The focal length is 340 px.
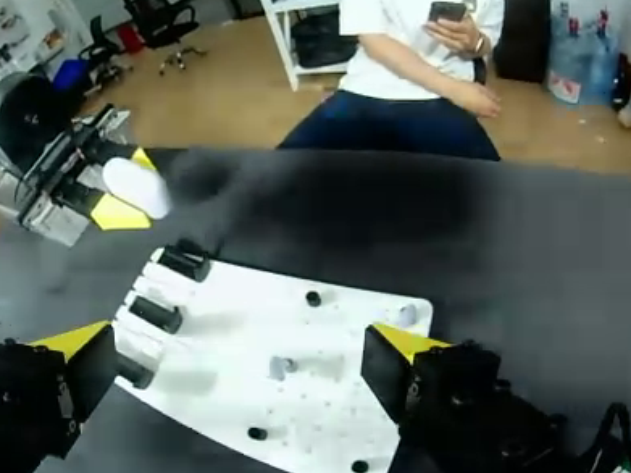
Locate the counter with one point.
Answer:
(560, 270)

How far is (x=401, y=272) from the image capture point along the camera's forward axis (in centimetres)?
30.0

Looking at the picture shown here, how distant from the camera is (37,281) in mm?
381

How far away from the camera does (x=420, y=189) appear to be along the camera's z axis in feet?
1.15

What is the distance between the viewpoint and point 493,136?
141.4 cm

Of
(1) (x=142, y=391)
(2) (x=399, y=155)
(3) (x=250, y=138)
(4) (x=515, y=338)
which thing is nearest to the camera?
(4) (x=515, y=338)

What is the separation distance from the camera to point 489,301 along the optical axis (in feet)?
0.86

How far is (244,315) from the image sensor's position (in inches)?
11.65

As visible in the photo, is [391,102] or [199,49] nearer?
[391,102]

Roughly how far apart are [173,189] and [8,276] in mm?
346

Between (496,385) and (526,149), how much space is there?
1611mm

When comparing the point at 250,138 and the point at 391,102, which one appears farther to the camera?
the point at 250,138

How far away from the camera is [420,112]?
2.738 ft

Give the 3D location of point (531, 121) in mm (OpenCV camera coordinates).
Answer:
(1120, -530, 1402)

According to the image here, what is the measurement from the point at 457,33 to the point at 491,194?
46.2 cm

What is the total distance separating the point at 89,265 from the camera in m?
0.38

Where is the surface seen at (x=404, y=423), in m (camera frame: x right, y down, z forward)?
(0.026, 0.050, 0.079)

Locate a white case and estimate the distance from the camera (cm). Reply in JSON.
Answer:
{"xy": [137, 181], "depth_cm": 20.7}

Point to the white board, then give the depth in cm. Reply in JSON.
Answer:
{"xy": [310, 406], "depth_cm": 23.7}

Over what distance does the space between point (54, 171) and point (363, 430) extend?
12.24 inches
